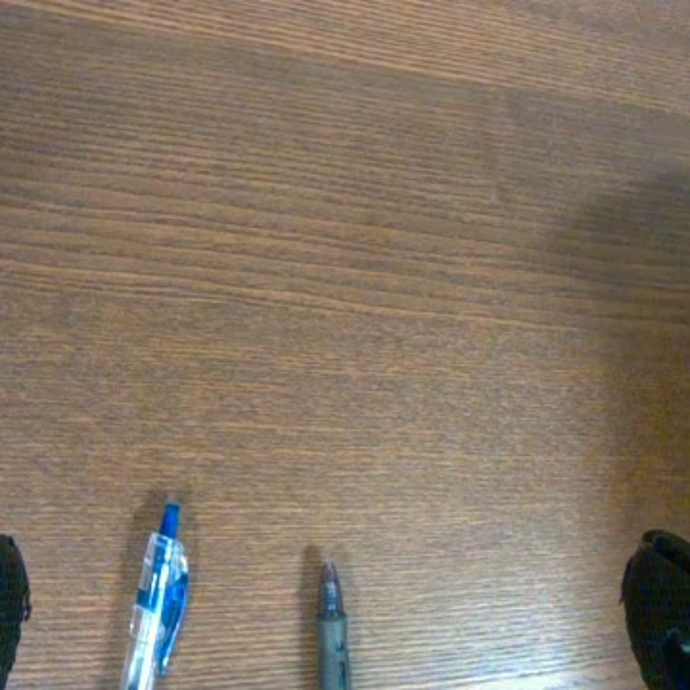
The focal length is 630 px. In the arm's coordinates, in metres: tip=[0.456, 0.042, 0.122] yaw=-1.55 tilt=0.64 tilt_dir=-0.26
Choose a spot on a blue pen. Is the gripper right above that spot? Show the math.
Blue pen: at (161, 604)
Spot straight below the gripper: (259, 495)
Error right in the image ≈ -0.032 m
Error up in the image ≈ -0.034 m
Image right, in the arm's axes = (cos(yaw), sin(yaw)) = (cos(-1.55), sin(-1.55)) = (0.021, -1.000)
Image up, in the arm's axes = (-sin(yaw), cos(yaw)) = (1.000, 0.021)
Move = error right × image right + error up × image up = -0.032 × (0.021, -1.000) + (-0.034) × (1.000, 0.021) = (-0.035, 0.031) m
Goal = tip + move = (0.456, 0.042) + (-0.035, 0.031) = (0.421, 0.073) m
Distance to move = √((-0.035)² + 0.031²) = 0.047 m
Lined up (within 0.02 m)? 0.047 ≥ 0.02, so no
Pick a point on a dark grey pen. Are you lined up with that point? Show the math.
Dark grey pen: at (330, 620)
Spot straight below the gripper: (259, 495)
Error right in the image ≈ 0.025 m
Error up in the image ≈ -0.043 m
Image right, in the arm's axes = (cos(yaw), sin(yaw)) = (cos(-1.55), sin(-1.55)) = (0.021, -1.000)
Image up, in the arm's axes = (-sin(yaw), cos(yaw)) = (1.000, 0.021)
Move = error right × image right + error up × image up = 0.025 × (0.021, -1.000) + (-0.043) × (1.000, 0.021) = (-0.042, -0.026) m
Goal = tip + move = (0.456, 0.042) + (-0.042, -0.026) = (0.414, 0.016) m
Distance to move = √((-0.042)² + (-0.026)²) = 0.049 m
Lined up (within 0.02 m)? 0.049 ≥ 0.02, so no
